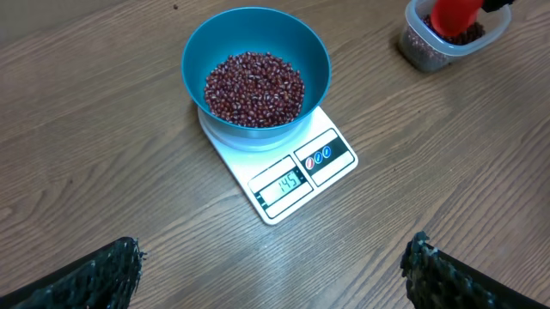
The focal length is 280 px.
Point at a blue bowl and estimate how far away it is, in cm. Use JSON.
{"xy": [247, 29], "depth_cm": 35.7}
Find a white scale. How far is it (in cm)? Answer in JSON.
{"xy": [285, 166], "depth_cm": 35.6}
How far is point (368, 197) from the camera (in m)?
0.37
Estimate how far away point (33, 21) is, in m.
0.42
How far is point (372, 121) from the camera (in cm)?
41.8
